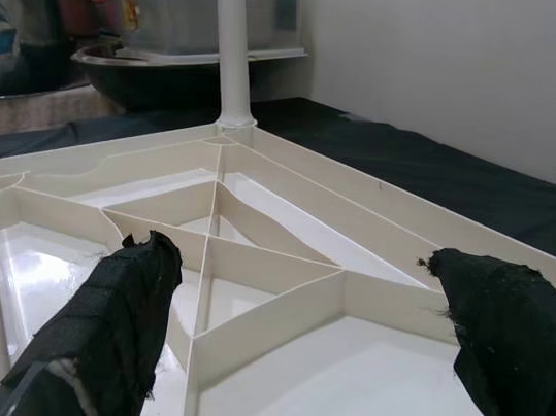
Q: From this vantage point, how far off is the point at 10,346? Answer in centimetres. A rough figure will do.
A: Depth: 23 cm.
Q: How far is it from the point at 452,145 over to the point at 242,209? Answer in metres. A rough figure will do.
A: That's roughly 0.38 m.
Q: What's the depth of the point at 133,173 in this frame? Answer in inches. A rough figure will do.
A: Its depth is about 17 in.
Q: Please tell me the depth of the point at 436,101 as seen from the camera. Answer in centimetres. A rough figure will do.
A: Looks like 59 cm.
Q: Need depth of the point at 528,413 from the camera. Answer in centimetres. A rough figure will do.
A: It's roughly 7 cm from the lens.
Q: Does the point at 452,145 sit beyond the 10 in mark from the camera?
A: yep
